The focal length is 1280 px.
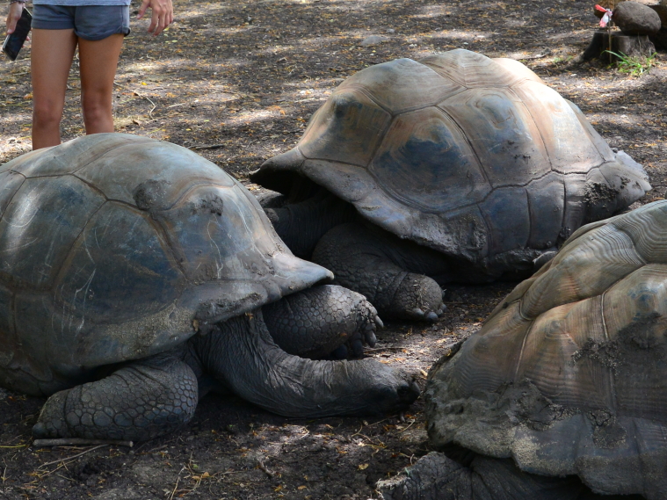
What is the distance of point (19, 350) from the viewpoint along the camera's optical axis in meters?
3.95

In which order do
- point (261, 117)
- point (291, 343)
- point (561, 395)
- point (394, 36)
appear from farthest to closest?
1. point (394, 36)
2. point (261, 117)
3. point (291, 343)
4. point (561, 395)

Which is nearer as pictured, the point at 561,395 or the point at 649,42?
the point at 561,395

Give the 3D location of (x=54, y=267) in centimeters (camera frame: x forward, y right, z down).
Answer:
(385, -84, 5)

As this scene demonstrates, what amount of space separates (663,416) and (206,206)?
148 cm

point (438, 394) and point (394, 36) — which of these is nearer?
point (438, 394)

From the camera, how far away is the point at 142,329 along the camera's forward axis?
3.78 metres

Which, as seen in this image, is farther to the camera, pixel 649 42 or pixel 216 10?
pixel 216 10

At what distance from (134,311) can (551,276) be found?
1214 mm

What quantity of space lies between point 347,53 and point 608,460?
5.09 m

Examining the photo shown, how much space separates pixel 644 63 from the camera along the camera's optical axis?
7.61 m

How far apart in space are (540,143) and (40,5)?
216 cm

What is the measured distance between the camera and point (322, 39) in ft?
27.3

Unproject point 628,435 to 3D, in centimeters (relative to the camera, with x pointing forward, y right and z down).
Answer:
(325, 72, 45)

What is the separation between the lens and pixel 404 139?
4.67m

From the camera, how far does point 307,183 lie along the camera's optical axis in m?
4.85

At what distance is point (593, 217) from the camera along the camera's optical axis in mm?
4918

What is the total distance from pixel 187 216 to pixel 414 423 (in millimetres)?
940

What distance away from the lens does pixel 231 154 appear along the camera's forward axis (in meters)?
6.21

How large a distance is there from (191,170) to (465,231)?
3.72 ft

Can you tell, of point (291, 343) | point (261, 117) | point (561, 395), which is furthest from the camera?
point (261, 117)

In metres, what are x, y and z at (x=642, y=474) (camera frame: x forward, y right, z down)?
(3.25, 0.76, 0.55)

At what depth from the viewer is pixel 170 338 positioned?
376cm
